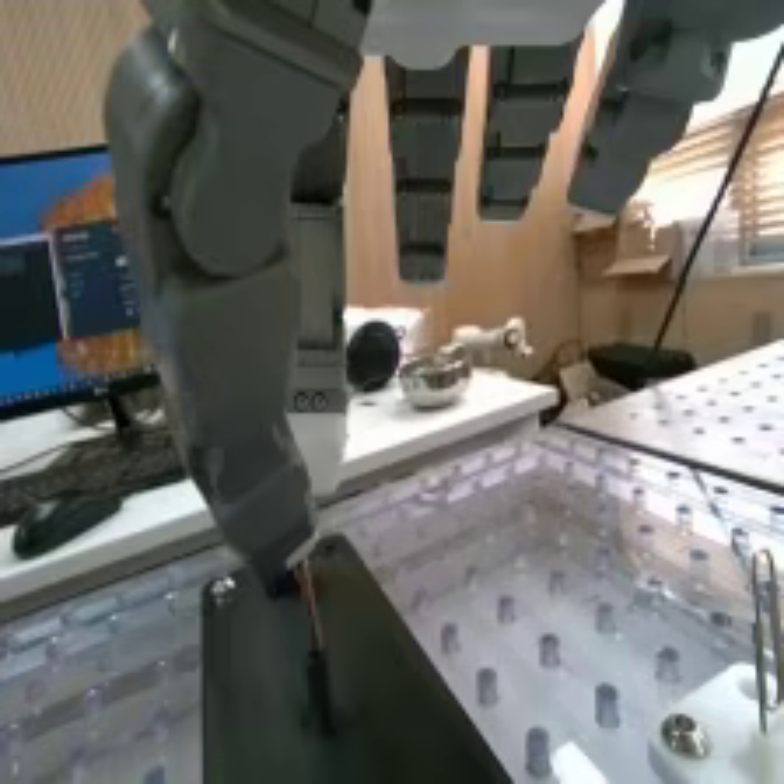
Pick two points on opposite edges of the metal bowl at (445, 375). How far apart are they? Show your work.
Real size ~ 11.0 cm
Endpoints: (403, 390), (469, 368)
Size in the image = sqrt((469 - 403)**2 + (390 - 368)**2) = 70 px
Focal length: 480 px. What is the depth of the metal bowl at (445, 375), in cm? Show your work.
Distance from the camera = focal length * real size / size in the image = 480 * 11.0 / 70 = 75.4 cm
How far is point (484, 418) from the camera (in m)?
0.676
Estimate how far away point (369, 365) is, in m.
0.920
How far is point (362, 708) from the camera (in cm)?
13.9
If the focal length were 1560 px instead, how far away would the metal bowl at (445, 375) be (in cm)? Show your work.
Distance from the camera = focal length * real size / size in the image = 1560 * 11.0 / 70 = 245.1 cm
